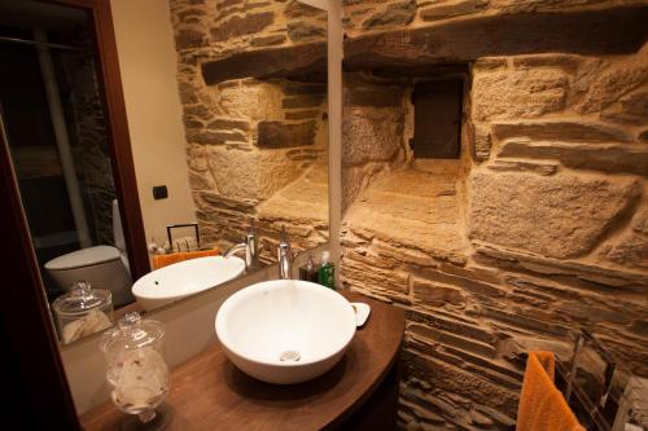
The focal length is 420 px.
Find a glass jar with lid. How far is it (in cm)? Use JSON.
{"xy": [136, 365], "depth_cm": 90.0}
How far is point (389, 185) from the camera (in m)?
1.597
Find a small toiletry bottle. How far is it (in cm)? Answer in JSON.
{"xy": [327, 271], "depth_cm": 147.9}
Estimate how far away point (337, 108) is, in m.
1.513
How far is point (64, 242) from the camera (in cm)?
93.9
